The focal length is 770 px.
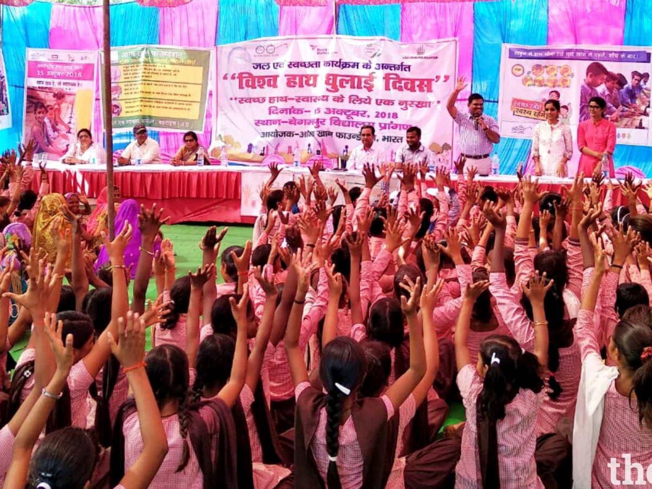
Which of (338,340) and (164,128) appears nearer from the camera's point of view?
(338,340)

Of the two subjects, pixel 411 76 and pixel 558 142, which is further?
pixel 411 76

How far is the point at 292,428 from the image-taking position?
2.82m

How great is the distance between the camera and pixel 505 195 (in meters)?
4.56

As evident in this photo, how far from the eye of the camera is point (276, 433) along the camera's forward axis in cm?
267

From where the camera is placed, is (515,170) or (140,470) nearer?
(140,470)

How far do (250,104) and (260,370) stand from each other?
7621 mm

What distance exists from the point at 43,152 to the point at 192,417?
956 centimetres

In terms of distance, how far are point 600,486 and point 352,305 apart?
1.06 metres

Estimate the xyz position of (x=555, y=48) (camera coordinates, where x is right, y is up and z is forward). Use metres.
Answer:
(2.62, 2.24, 8.82)

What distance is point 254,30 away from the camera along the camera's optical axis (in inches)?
387

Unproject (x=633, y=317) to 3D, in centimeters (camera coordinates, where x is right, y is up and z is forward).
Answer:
(100, -24, 250)

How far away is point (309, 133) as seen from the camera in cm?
942

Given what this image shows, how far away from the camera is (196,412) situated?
194 centimetres

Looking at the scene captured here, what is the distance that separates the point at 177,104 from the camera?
10121 mm

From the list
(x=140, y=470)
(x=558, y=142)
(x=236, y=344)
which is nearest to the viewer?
(x=140, y=470)

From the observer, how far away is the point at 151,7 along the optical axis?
33.3 feet

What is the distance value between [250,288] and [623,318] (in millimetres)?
1527

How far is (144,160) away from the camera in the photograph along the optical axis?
344 inches

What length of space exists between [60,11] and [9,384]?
8.86 metres

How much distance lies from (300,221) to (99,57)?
8.04m

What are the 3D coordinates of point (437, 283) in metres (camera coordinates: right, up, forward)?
(0.34, -0.12, 2.39)

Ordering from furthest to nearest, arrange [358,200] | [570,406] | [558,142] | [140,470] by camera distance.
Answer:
[558,142], [358,200], [570,406], [140,470]
